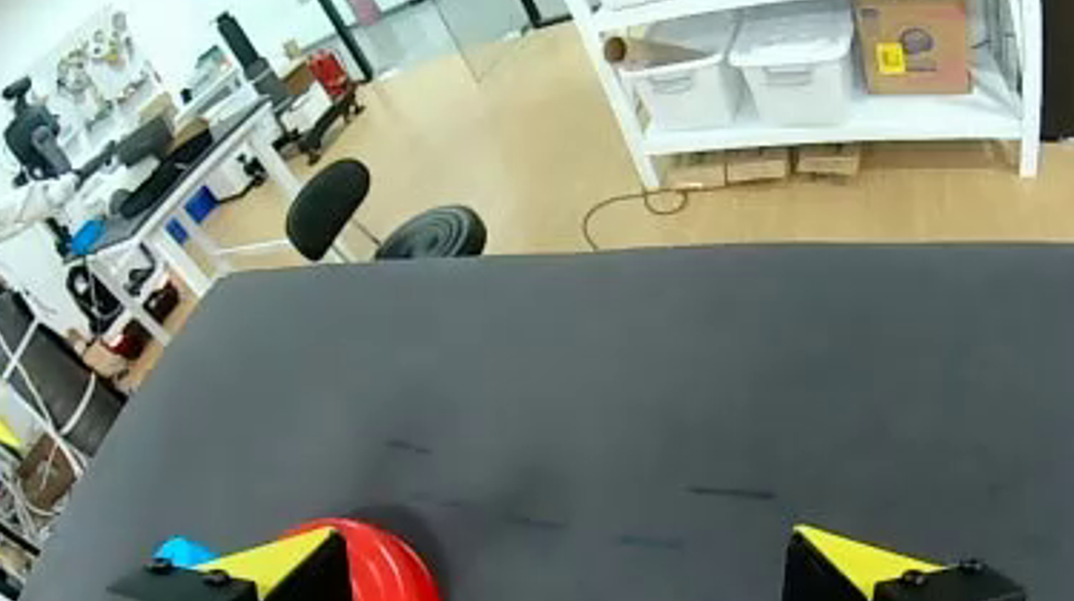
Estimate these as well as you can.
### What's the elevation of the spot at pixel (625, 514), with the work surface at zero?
0.0 cm

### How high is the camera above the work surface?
27.4 cm

